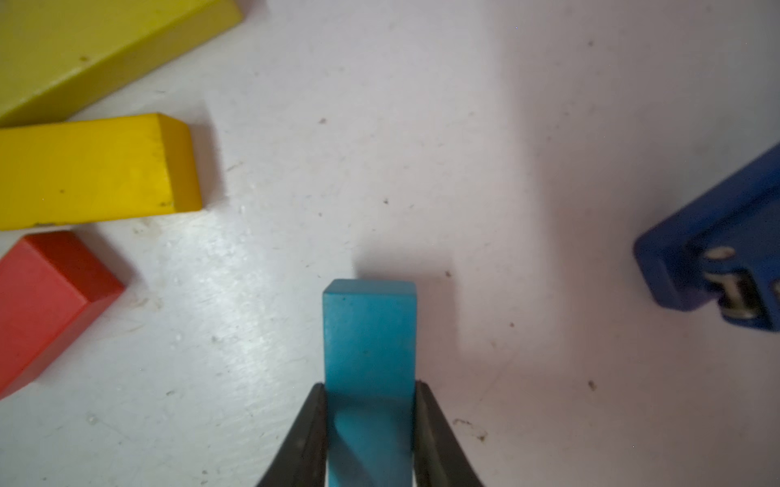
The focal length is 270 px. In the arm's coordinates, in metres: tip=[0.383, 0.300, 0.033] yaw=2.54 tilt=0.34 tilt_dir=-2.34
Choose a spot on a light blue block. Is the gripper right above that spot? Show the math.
Light blue block: at (369, 337)
Where the gripper would land: (381, 399)
Gap right in the image ≈ -0.005 m
Gap up in the image ≈ 0.023 m
Image right, in the arm's axes = (cos(yaw), sin(yaw)) = (cos(2.54), sin(2.54)) = (-0.824, 0.566)
Image up, in the arm's axes = (-sin(yaw), cos(yaw)) = (-0.566, -0.824)
Move = gap right × image right + gap up × image up = -0.005 × (-0.824, 0.566) + 0.023 × (-0.566, -0.824) = (-0.009, -0.022) m
Target = tip + move = (0.383, 0.300) + (-0.009, -0.022) = (0.374, 0.278) m
Length of the move = √((-0.009)² + (-0.022)²) = 0.024 m
Lined up (within 0.02 m)? 0.024 ≥ 0.02, so no
